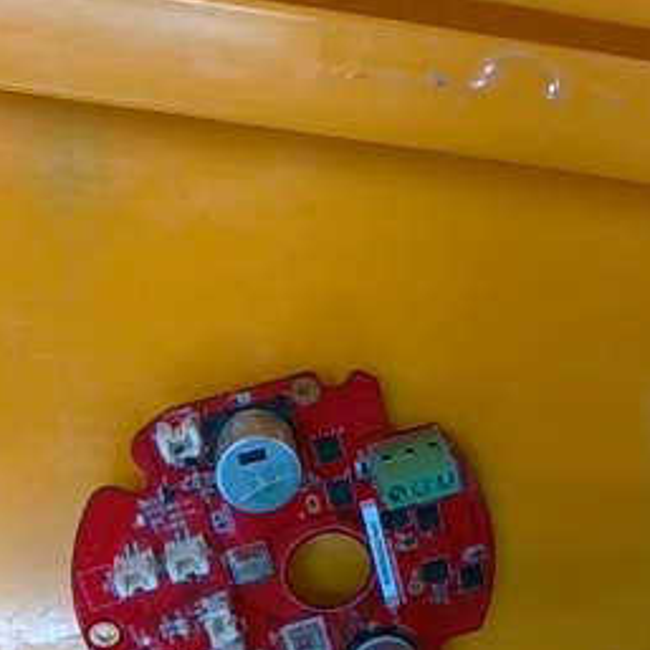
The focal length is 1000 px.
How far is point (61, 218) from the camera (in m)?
0.19
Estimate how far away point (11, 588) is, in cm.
22.6
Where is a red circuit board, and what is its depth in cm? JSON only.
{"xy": [438, 570], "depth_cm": 22.5}
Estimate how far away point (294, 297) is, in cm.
20.2
